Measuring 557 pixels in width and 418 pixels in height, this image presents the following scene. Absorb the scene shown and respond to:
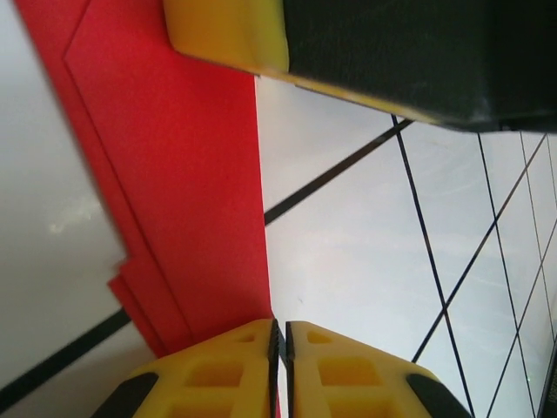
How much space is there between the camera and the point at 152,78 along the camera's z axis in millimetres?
80

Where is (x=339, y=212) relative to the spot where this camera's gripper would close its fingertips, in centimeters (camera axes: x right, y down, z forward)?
(2.2, -3.3, 3.2)

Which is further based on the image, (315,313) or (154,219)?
(315,313)

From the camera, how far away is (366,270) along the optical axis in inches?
5.37

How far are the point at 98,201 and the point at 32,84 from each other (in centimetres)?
2.5

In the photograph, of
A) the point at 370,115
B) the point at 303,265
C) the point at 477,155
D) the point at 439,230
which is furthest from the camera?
the point at 477,155

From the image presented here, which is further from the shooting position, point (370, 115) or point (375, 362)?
point (370, 115)

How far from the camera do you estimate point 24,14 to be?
0.210ft

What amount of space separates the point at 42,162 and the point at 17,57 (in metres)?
0.020

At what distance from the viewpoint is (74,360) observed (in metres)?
0.069

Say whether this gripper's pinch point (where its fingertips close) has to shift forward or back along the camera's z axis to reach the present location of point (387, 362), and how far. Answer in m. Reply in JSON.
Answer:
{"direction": "back", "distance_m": 0.027}

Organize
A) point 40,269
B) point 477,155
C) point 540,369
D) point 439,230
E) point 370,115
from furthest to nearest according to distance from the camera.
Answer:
1. point 540,369
2. point 477,155
3. point 439,230
4. point 370,115
5. point 40,269

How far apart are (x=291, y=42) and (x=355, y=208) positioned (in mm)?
84

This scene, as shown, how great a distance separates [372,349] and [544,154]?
386mm

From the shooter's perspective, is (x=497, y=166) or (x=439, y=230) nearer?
(x=439, y=230)

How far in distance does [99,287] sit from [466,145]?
21.3cm

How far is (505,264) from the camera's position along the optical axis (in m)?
0.255

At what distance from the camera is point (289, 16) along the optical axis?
0.056 metres

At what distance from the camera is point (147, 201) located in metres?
0.079

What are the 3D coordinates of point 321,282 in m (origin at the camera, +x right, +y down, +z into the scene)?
(0.015, 0.025, 0.118)

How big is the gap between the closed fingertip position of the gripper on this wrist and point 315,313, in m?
0.025

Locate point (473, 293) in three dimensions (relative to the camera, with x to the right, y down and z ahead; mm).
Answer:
(121, 50, 210)

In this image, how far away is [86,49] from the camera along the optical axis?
0.231 feet

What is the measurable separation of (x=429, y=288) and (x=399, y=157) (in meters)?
0.068

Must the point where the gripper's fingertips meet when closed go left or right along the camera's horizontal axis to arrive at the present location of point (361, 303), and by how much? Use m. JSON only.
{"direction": "right", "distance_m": 0.032}

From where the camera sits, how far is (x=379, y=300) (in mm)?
142

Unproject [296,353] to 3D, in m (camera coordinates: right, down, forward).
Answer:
(0.004, 0.030, 0.071)
